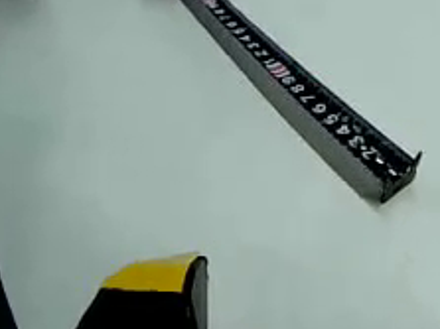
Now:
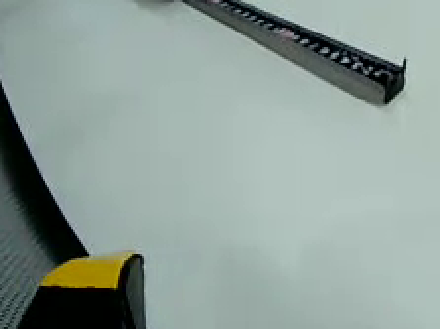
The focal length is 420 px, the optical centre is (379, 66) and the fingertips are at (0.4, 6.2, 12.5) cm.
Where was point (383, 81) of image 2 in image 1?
[383, 175]
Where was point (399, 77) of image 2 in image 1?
[407, 172]
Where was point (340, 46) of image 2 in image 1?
[342, 107]
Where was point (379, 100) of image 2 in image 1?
[375, 196]
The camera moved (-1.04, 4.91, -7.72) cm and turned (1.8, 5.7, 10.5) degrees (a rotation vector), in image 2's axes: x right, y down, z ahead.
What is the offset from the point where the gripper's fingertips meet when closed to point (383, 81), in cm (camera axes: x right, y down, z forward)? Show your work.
In image 1: (383, 175)
Lens distortion: small
Corrected for the turn = (383, 175) rotated by (-1.8, -5.7, -10.5) degrees = (362, 191)
Shift in y = 191 − 81 = 110 px
Pixels from centre = 191 − 66 = 125 px
Depth = (focal length × move down − pixels from centre × move ahead) / shift = (420 × 4.91 − 125 × (-7.72)) / 110 = (2062.2 − (-965)) / 110 = 3027.2 / 110 = 27.5 cm
Right of the camera = (x − centre x) × depth / focal length = (383 − 379) × 27.5 / 420 = 0.3 cm
Down from the camera = (y − centre y) × depth / focal length = (81 − 66) × 27.5 / 420 = 1.0 cm
From the fingertips = (right, down, depth) − fingertips = (0.3, 1.0, 27.5) − (0.4, 6.2, 12.5) = (-0.1, -5.2, 15.0) cm
Would closing now pinch that exact spot? no
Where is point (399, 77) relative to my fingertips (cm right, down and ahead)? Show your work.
In image 1: (407, 172)
Lens distortion: small
Corrected for the turn = (407, 172) rotated by (-1.8, -5.7, -10.5) degrees = (386, 183)
Shift in y = 183 − 77 = 106 px
Pixels from centre = 183 − 66 = 117 px
Depth = (focal length × move down − pixels from centre × move ahead) / shift = (420 × 4.91 − 117 × (-7.72)) / 106 = (2062.2 − (-903.24)) / 106 = 2965.44 / 106 = 28.0 cm
Right of the camera = (x − centre x) × depth / focal length = (399 − 379) × 28.0 / 420 = 1.3 cm
Down from the camera = (y − centre y) × depth / focal length = (77 − 66) × 28.0 / 420 = 0.7 cm
From the fingertips = (right, down, depth) − fingertips = (1.3, 0.7, 28.0) − (0.4, 6.2, 12.5) = (0.9, -5.5, 15.5) cm
Would closing now pinch that exact spot? no
